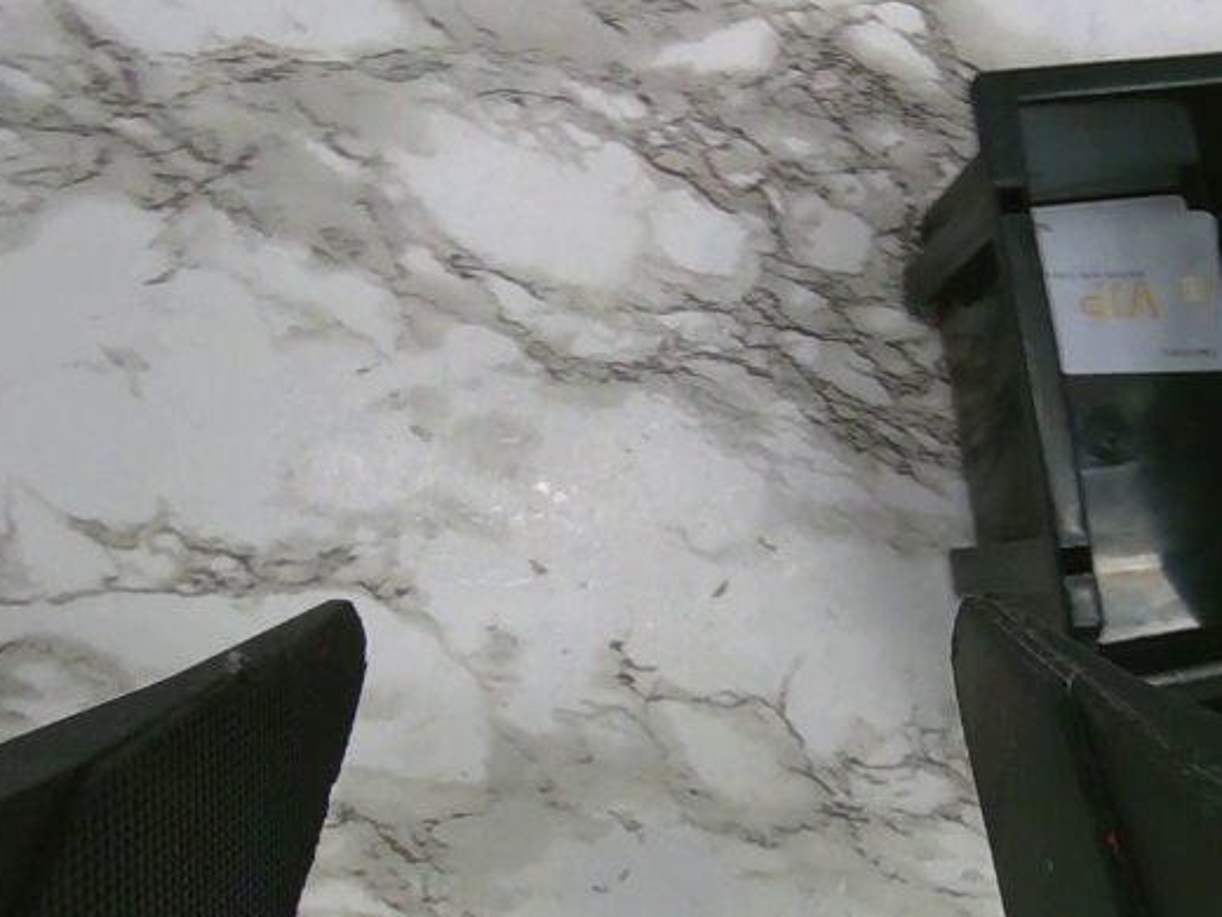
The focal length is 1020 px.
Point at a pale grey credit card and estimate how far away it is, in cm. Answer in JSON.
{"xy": [1131, 248], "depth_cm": 33.2}
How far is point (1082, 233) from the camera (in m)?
0.331
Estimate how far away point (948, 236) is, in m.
0.289
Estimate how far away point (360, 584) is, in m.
0.303
